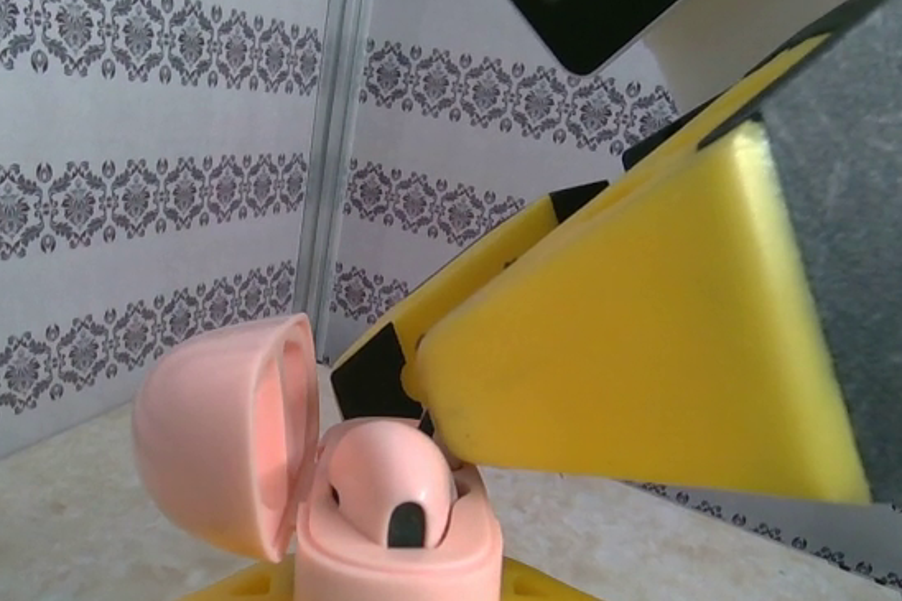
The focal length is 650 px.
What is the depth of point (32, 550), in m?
0.448
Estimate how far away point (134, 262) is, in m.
0.596
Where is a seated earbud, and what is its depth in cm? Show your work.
Position in the image: (389, 473)
Edges: (391, 420), (391, 547)
Apparent size = 547 - 420 = 127 px
Actual size ~ 1.4 cm
Distance = focal length * actual size / apparent size = 650 * 1.4 / 127 = 7.2 cm
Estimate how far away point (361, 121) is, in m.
0.770
